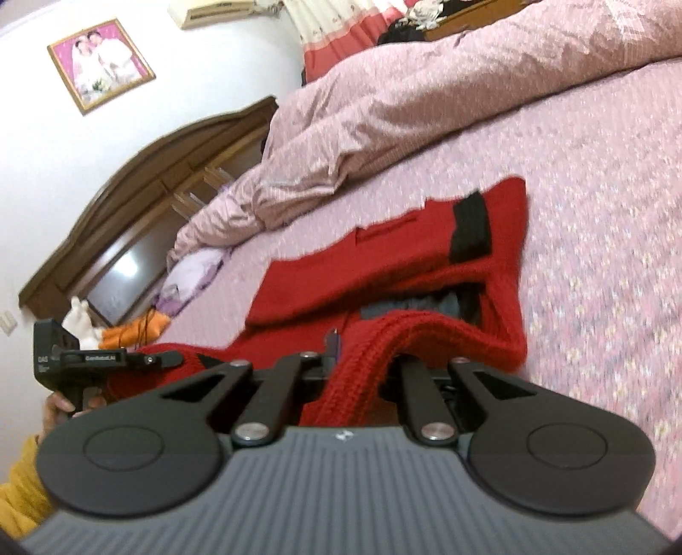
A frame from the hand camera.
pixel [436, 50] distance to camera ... 904mm
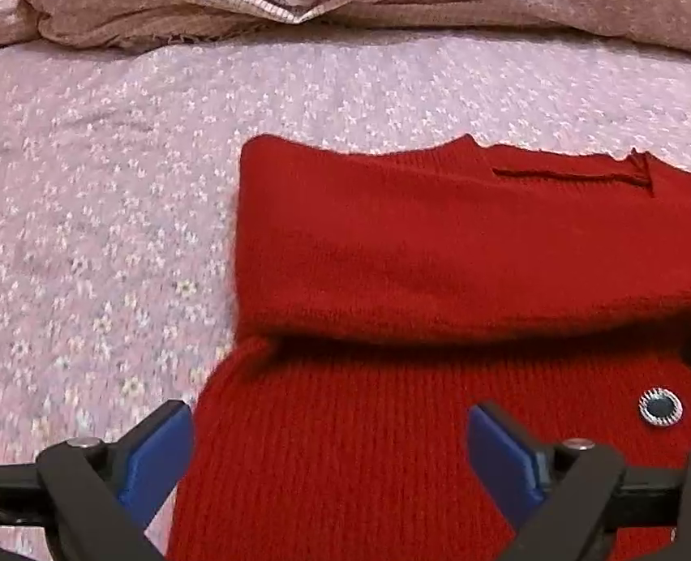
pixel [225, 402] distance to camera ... 253mm
